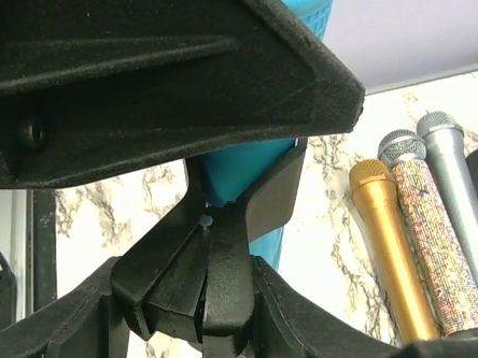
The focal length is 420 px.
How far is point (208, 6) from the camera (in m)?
0.08
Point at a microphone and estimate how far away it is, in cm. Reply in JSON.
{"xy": [440, 132], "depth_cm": 46.7}
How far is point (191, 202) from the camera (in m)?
0.13
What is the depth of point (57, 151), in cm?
9.4
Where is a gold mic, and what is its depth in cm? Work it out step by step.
Location: (373, 186)
Edges: (374, 258), (408, 246)
Size in the image = sqrt((408 - 374)**2 + (258 - 246)**2) = 36 px
Real size ~ 3.4 cm
Distance = focal length * real size / size in the image = 420 * 3.4 / 36 = 39.7 cm
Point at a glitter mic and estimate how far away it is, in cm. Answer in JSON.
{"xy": [457, 300], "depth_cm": 37.2}
